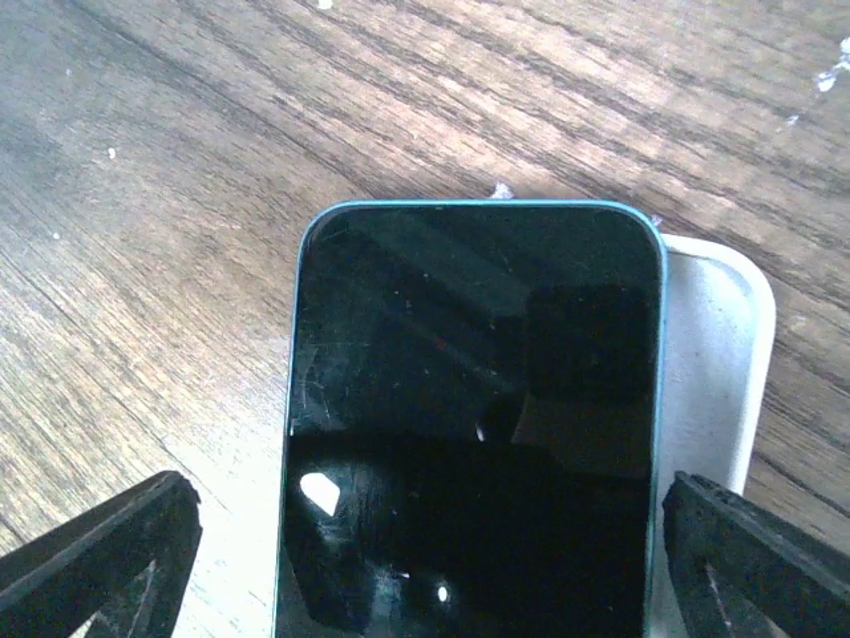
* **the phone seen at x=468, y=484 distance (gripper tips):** 8 millimeters
